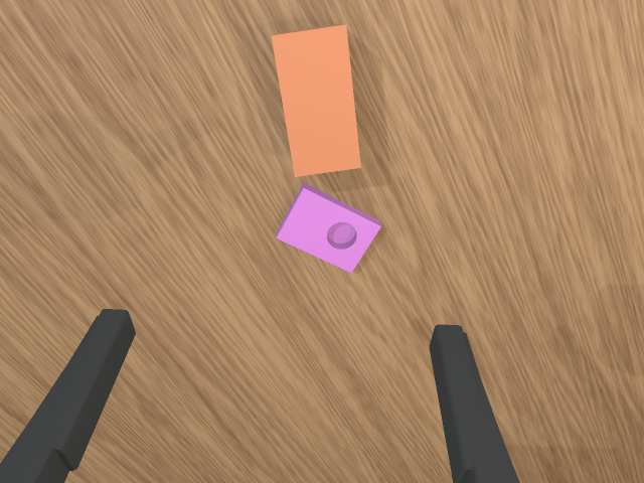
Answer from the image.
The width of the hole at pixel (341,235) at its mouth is 0.9 inches.
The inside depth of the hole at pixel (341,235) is 0.4 inches.
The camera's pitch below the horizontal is 64 deg.
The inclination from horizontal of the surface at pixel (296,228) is 0 deg.
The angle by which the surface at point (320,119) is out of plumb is 90 deg.
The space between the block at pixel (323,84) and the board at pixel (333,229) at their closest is 0.7 inches.
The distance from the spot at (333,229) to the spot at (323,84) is 4.6 inches.
